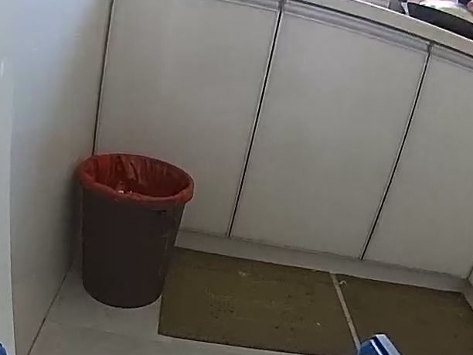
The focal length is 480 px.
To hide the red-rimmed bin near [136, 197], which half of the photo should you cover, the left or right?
left
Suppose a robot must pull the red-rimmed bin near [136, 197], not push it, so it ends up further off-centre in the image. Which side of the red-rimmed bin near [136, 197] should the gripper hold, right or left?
left
